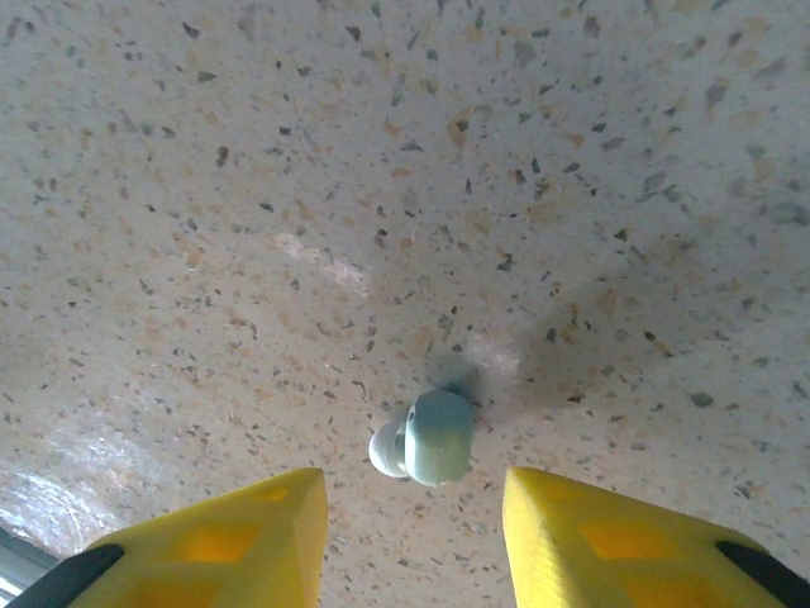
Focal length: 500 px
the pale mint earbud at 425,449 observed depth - 0.101 m
